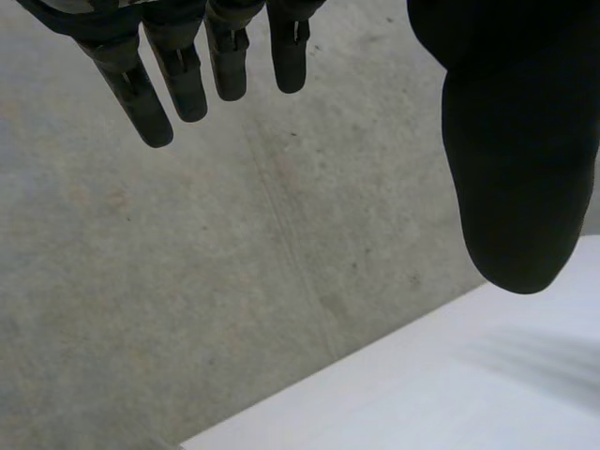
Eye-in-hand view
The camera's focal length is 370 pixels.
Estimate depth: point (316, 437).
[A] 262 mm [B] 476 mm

[B]

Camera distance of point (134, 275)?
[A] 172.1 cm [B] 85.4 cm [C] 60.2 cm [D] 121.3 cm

[C]

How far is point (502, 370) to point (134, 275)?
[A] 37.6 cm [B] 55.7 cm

[B]

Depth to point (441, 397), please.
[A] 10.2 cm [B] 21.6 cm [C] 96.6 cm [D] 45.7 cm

[D]

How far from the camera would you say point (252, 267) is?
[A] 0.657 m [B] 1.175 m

[A]

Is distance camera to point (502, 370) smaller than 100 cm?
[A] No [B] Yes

[B]

